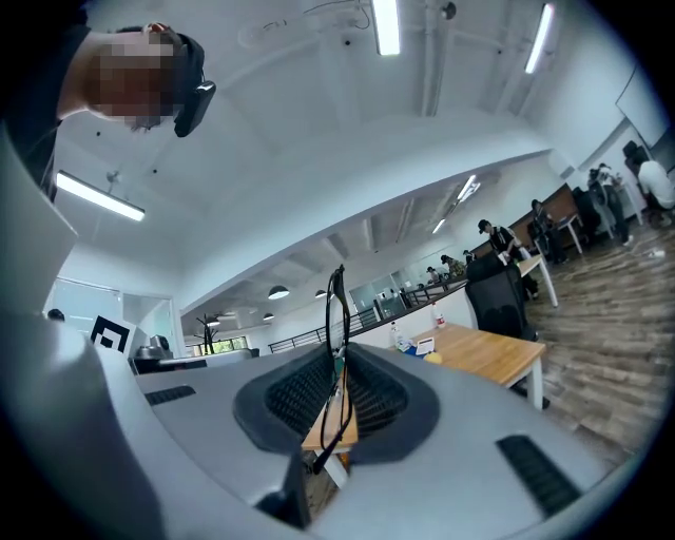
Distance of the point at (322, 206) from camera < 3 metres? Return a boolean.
True
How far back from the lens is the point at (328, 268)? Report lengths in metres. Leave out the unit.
6.57
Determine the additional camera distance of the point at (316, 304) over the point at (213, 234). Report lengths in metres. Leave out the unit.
4.28
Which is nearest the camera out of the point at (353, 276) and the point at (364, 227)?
point at (364, 227)
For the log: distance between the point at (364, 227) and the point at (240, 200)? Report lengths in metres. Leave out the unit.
3.52
